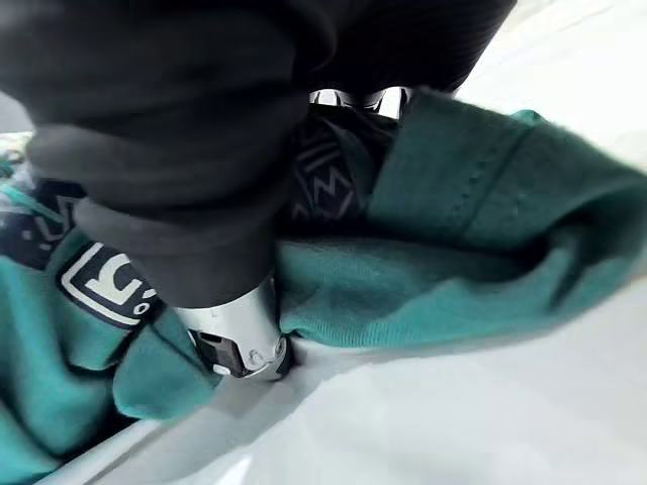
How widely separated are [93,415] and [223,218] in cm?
8.2

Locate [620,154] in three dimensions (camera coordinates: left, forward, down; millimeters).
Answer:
(-103, 101, -34)

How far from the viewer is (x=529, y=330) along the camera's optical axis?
6.0 cm

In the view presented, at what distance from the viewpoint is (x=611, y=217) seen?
0.192 ft

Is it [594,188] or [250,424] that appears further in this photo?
[250,424]

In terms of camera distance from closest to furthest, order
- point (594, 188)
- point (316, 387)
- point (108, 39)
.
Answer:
point (108, 39)
point (594, 188)
point (316, 387)

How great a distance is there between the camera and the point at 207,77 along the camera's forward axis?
0.04 meters

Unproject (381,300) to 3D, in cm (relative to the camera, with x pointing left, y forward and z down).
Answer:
(-1.4, 6.3, 1.0)

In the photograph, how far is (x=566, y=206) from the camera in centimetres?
5.6

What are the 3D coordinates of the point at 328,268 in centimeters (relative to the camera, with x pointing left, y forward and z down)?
(-0.3, 6.4, 0.3)

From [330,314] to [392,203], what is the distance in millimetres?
27

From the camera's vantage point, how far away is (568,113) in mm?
92

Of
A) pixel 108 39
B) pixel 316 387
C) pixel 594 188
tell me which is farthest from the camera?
pixel 316 387

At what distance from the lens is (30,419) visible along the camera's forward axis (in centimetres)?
7.8

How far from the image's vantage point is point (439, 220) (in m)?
0.06

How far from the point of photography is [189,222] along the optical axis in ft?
0.15

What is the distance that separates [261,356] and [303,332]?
0.01m

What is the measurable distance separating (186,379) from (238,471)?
26mm

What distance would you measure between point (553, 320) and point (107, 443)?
120 millimetres

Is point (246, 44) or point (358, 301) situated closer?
point (246, 44)

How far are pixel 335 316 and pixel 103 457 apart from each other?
8.2cm

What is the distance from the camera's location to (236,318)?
0.214ft

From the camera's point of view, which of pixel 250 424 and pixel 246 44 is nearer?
pixel 246 44
